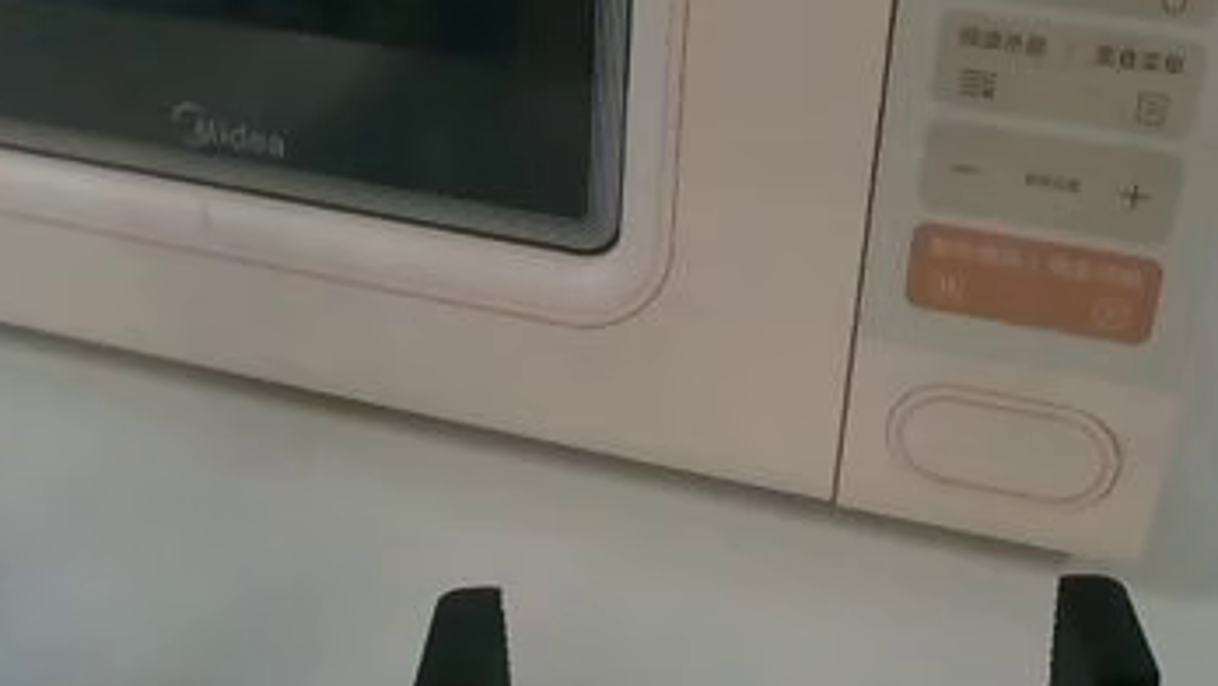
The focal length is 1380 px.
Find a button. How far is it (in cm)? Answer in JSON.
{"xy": [1041, 453], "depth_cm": 34.7}
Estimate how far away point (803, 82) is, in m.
0.328
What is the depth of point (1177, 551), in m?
0.383
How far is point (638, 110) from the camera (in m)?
0.345
